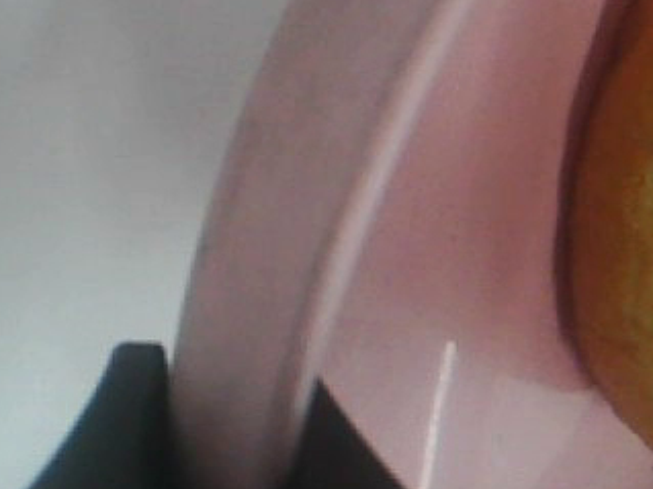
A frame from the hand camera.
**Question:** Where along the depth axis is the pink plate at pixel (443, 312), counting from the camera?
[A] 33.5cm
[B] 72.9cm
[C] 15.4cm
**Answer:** [C]

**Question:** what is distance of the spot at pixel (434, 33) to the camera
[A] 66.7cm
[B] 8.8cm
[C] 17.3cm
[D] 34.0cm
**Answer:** [B]

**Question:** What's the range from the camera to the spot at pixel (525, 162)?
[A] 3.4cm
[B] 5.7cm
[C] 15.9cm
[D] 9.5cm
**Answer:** [C]

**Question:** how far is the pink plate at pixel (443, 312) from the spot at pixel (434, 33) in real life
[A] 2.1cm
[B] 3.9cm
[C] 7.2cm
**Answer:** [C]

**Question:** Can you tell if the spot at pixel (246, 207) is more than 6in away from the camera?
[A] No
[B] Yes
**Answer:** [A]

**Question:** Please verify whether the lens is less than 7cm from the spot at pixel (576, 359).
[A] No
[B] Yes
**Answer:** [A]

